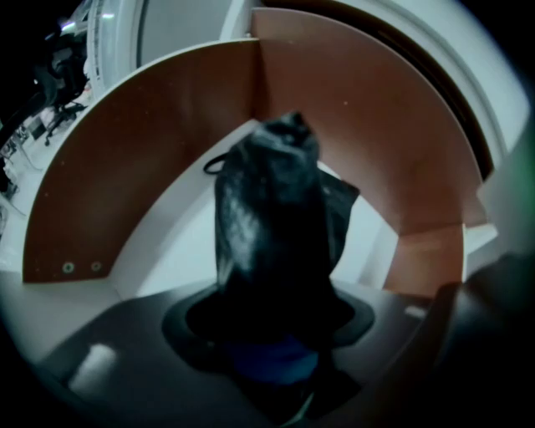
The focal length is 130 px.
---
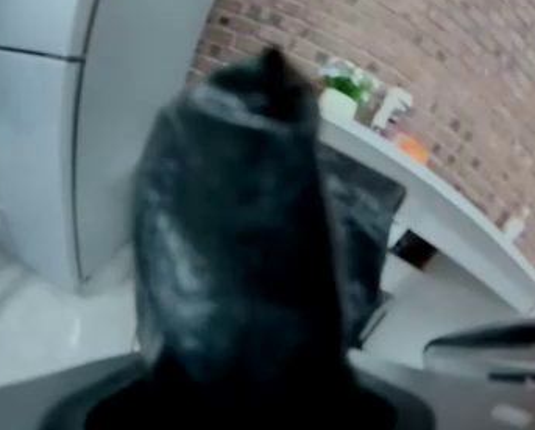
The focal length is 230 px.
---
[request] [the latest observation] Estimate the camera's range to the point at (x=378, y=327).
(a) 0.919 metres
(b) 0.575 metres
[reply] (a)
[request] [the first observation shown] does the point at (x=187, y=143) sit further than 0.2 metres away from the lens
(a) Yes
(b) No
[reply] (b)
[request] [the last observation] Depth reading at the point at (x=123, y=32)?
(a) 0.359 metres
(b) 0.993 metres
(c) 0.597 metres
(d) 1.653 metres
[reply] (a)
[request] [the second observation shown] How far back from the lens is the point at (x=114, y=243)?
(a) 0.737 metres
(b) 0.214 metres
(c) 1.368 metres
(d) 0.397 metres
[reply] (a)
